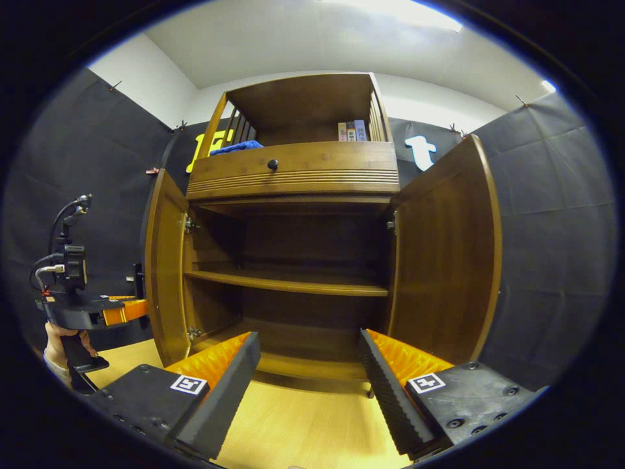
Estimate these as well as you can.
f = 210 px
> The blue cloth near [234, 147] or the spot at [439, 250]: which one is nearer the camera?
The spot at [439, 250]
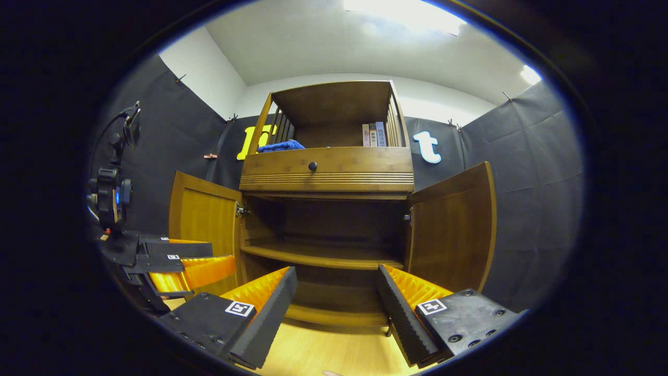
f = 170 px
> The double-door shoe cabinet near [326, 225] or the small dark knob near [312, 165]: which one is nearer the camera?
The small dark knob
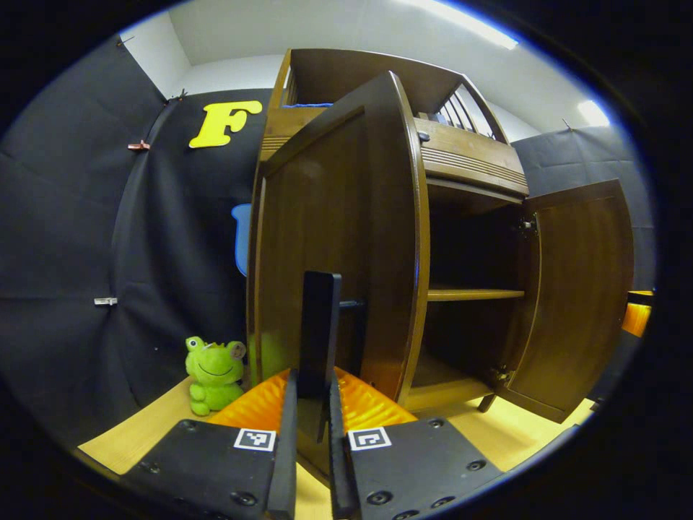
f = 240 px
> The spot at [444, 230] or the flat dark handle near [319, 336]: which one is nearer the camera?
The flat dark handle near [319, 336]
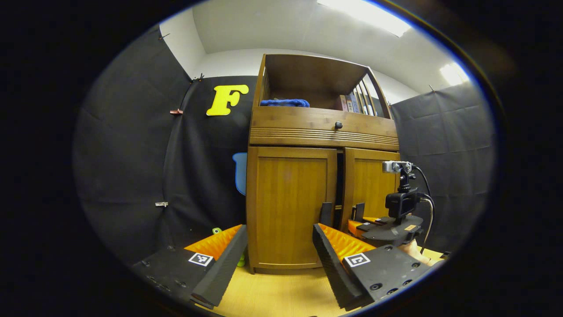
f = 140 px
> The spot at [283, 209] or the blue cloth near [284, 103]: which one is nearer the camera?
The spot at [283, 209]
